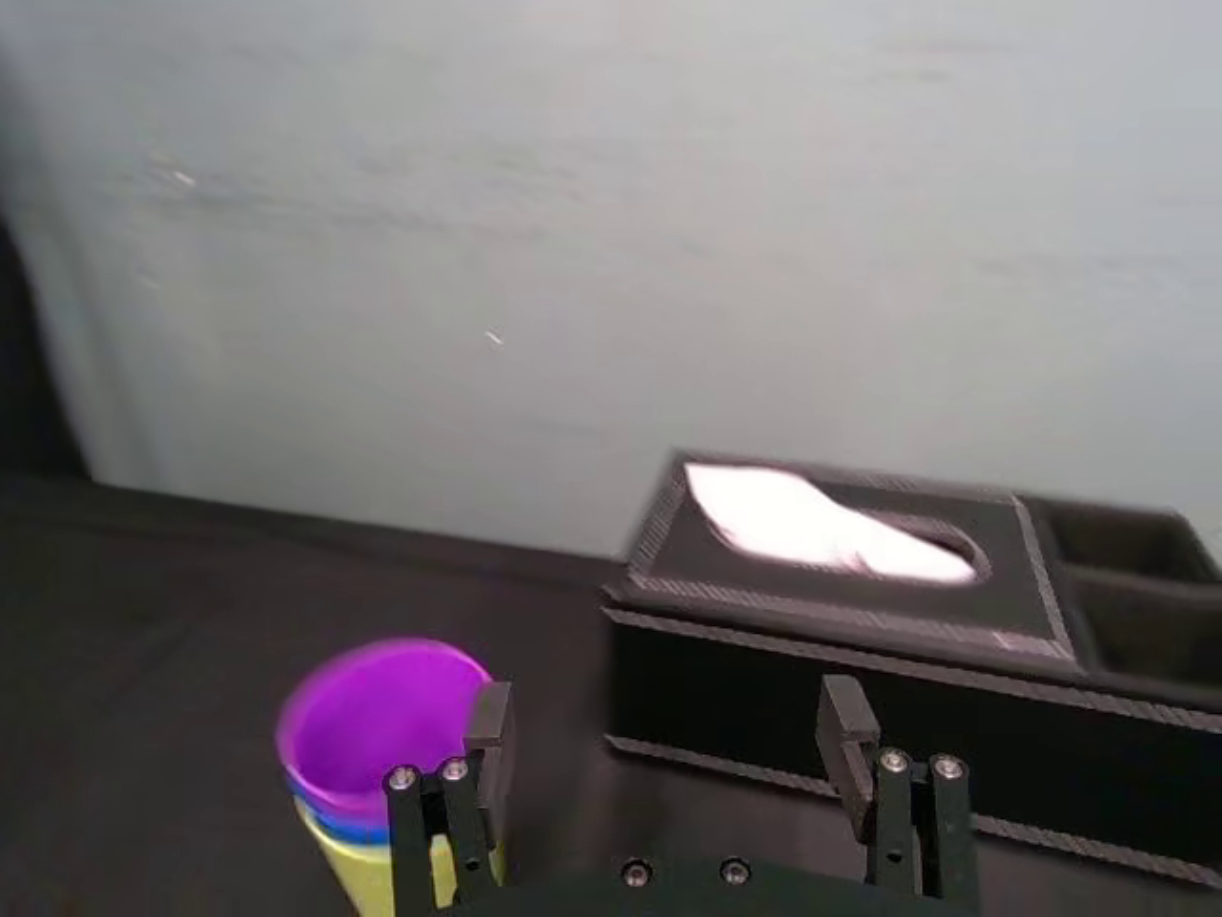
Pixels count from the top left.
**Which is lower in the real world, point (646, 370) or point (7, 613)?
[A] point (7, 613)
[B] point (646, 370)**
[A]

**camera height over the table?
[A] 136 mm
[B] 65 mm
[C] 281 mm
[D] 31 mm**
[C]

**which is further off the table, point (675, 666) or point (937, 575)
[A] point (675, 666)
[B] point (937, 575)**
[B]

